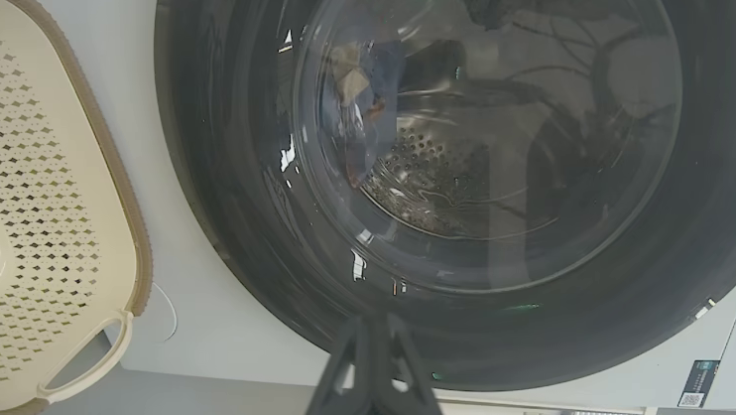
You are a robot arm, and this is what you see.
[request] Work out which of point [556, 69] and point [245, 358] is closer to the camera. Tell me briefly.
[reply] Point [556, 69] is the nearer one.
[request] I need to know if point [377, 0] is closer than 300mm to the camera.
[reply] no
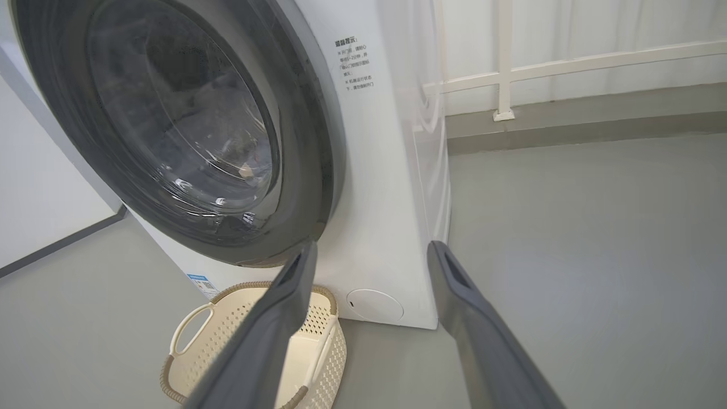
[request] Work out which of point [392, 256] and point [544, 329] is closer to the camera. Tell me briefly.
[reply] Point [392, 256] is the nearer one.
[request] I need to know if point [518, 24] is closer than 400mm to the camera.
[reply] no
